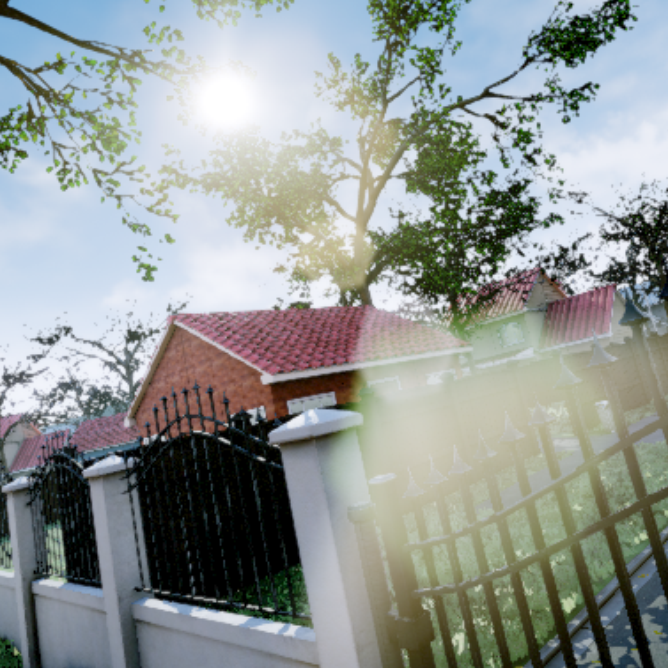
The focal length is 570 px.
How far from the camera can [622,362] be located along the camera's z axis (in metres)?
20.5

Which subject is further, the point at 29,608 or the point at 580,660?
the point at 29,608

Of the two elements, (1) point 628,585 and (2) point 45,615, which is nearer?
(1) point 628,585

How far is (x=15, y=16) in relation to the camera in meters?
16.5

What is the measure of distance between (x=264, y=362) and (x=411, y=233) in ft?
46.1

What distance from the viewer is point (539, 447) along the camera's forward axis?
1637 centimetres

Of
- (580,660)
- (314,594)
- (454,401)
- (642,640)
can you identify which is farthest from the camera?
(454,401)

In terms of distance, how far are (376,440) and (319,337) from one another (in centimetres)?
1042

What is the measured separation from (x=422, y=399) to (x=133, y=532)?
7880mm

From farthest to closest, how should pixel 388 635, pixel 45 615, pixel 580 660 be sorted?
pixel 45 615
pixel 580 660
pixel 388 635

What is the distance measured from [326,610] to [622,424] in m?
2.11

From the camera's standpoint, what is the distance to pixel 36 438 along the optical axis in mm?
67542

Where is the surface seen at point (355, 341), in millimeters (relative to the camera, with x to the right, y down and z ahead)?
(893, 210, 21709)

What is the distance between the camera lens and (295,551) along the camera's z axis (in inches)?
384

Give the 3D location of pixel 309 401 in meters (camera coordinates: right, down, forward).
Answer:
(-0.73, 2.14, 18.75)

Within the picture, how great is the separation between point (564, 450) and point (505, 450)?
5.95ft

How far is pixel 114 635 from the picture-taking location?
5832 mm

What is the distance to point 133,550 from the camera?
593 cm

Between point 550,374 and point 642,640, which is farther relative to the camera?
point 550,374

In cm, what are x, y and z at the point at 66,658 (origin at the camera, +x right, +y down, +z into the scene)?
(-318, 387, 732)

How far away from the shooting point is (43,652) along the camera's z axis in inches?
315

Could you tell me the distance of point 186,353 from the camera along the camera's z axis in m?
21.6

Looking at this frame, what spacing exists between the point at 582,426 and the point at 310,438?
162 cm
